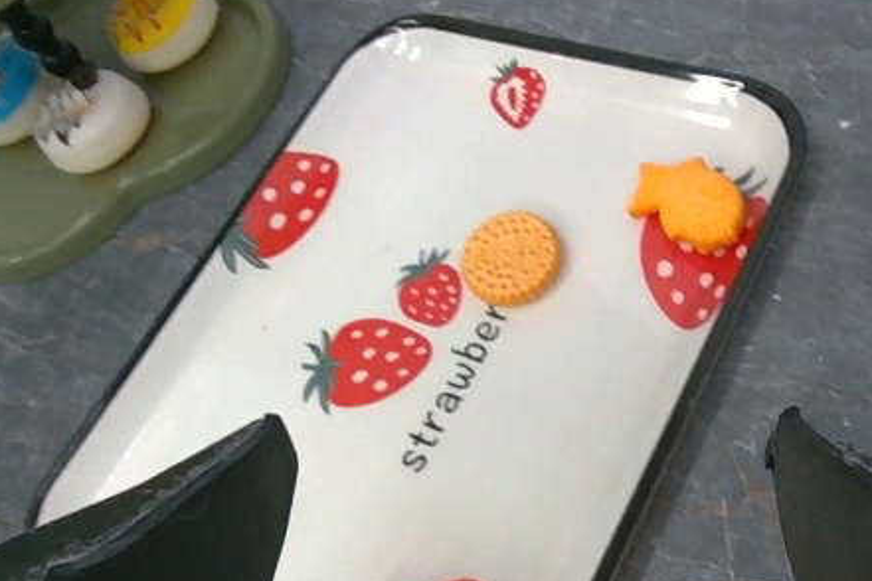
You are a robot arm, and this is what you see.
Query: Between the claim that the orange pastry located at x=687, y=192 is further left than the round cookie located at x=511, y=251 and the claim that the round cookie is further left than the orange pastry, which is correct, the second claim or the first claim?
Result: The second claim
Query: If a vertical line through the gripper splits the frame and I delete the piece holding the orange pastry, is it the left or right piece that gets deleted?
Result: Right
